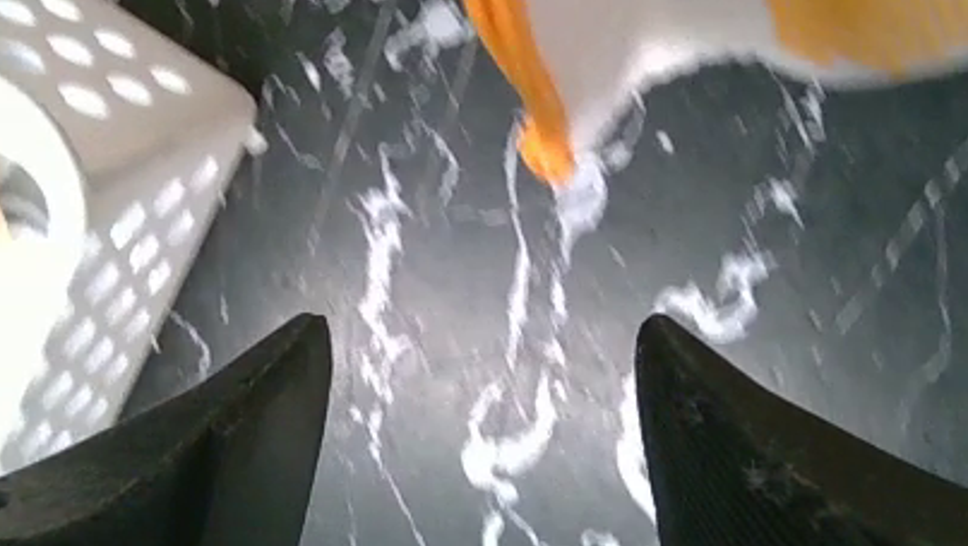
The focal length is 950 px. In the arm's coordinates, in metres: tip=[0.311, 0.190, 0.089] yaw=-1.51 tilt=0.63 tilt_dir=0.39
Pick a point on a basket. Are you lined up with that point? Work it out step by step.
Basket: pixel (126, 133)
Going straight down, the gripper lands at: (562, 211)
Offset right in the image ~ -0.070 m
Offset up in the image ~ 0.026 m
Image right, in the arm's axes = (cos(yaw), sin(yaw)) = (cos(-1.51), sin(-1.51)) = (0.061, -0.998)
Image up, in the arm's axes = (-sin(yaw), cos(yaw)) = (0.998, 0.061)
Move = offset right * image right + offset up * image up = -0.070 * (0.061, -0.998) + 0.026 * (0.998, 0.061) = (0.022, 0.071) m
Target = tip + move = (0.311, 0.190) + (0.022, 0.071) = (0.333, 0.261) m
Length of the move = sqrt(0.022**2 + 0.071**2) = 0.074 m
Lined up (within 0.02 m)? 0.074 >= 0.02, so no
